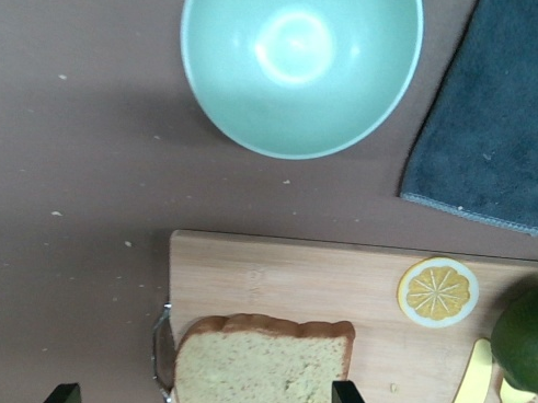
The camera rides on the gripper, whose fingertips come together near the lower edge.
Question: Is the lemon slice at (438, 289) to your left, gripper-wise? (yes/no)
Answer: no

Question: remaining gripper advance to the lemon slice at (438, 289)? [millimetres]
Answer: 154 millimetres

